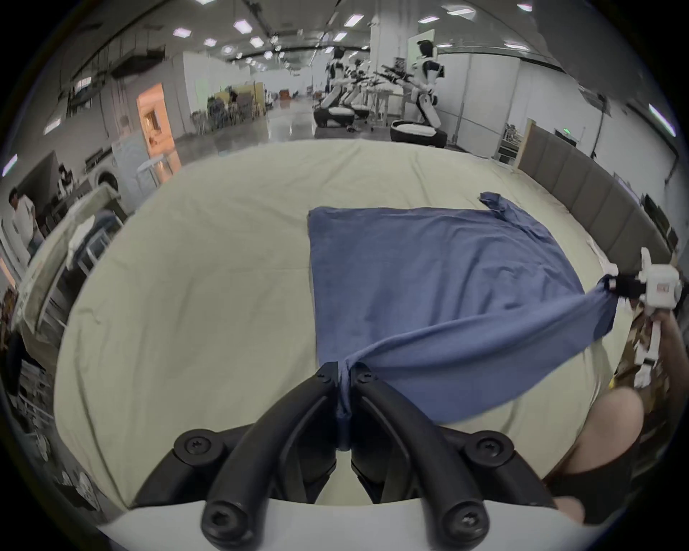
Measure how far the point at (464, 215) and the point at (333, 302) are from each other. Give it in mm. 369
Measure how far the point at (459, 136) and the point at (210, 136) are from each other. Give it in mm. 5823
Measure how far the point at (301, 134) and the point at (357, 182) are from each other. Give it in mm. 3346
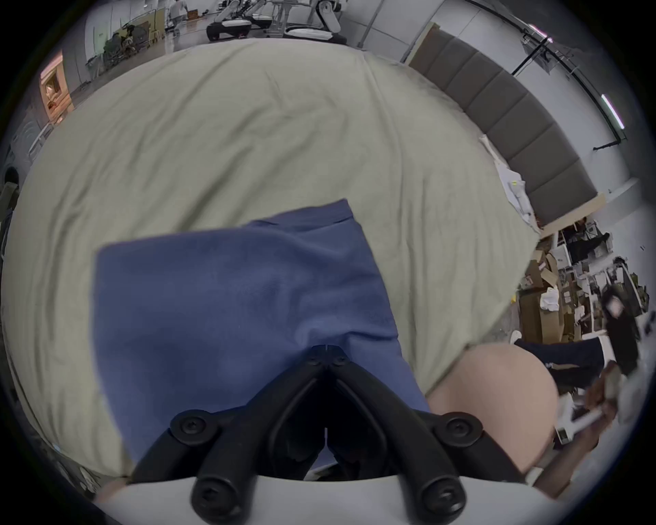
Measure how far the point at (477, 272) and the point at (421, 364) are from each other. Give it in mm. 156
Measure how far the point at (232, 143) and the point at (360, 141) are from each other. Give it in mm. 158
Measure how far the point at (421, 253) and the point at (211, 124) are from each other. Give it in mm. 286
